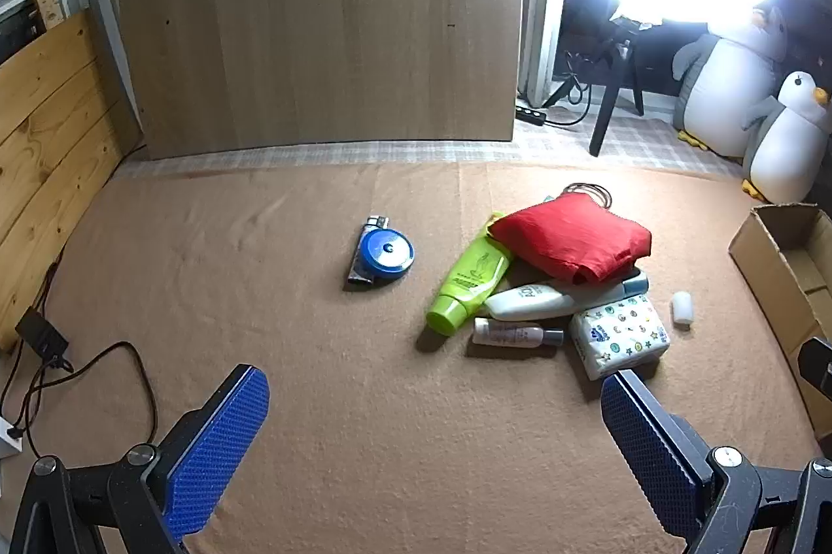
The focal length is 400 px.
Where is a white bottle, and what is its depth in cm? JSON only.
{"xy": [558, 298], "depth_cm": 30.2}
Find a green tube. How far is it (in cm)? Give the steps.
Location: (486, 260)
Edge pixels: (455, 262), (492, 290)
Span in the image = √((492 - 455)² + (290 - 262)²) = 46 px
Physical span ≈ 4.1 cm
Depth = focal length × physical span / span in the image = 400 × 4.1 / 46 = 35.7 cm
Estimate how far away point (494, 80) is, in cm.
46.1
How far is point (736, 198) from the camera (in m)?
0.445
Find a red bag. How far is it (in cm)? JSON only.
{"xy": [573, 239], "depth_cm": 32.0}
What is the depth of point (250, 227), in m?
0.402
